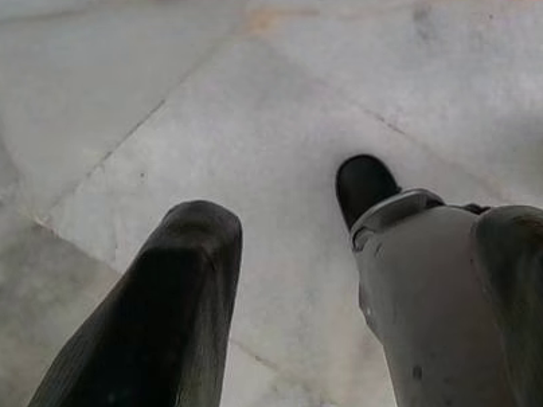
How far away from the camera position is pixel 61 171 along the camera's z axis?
0.65 metres

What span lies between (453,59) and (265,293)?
1.115 feet

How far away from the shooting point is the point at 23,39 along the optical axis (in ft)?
2.09

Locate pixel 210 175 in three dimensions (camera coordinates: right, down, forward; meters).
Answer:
(-0.067, -0.032, 0.634)

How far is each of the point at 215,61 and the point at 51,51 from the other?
0.605 ft

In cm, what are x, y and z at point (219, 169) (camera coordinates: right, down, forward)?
(-5.6, -3.8, 63.2)

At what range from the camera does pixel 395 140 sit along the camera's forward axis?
0.61 m

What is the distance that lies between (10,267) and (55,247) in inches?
2.41

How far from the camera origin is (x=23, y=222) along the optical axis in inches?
26.22

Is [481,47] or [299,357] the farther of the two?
[299,357]

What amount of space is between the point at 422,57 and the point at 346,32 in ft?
0.29

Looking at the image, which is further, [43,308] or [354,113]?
[43,308]

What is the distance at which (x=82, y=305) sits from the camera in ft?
2.20

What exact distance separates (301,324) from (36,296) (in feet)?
1.03

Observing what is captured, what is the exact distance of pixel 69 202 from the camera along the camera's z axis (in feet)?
2.15

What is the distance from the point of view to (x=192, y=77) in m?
0.62

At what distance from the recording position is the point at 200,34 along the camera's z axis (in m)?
0.61

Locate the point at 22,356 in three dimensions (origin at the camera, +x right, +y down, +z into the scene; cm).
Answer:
(-29.5, 18.3, 69.0)

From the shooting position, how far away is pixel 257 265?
64.2 centimetres

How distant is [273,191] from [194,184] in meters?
0.09
